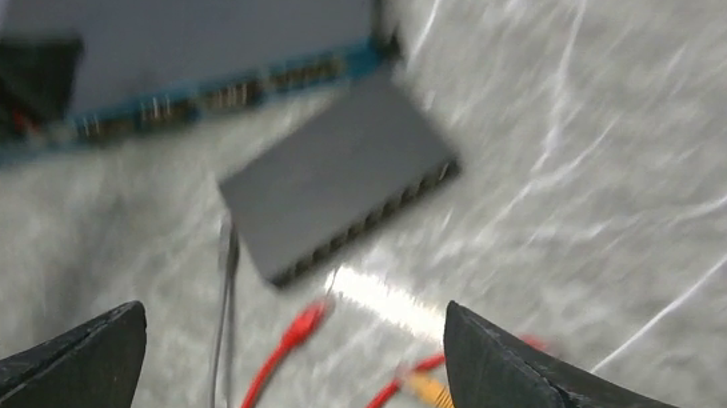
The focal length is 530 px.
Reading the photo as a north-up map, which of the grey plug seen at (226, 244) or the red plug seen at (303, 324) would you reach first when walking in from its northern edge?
the grey plug
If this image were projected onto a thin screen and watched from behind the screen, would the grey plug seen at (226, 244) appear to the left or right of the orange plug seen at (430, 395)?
right
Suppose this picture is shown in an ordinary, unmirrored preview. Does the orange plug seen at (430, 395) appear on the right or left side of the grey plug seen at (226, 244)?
right
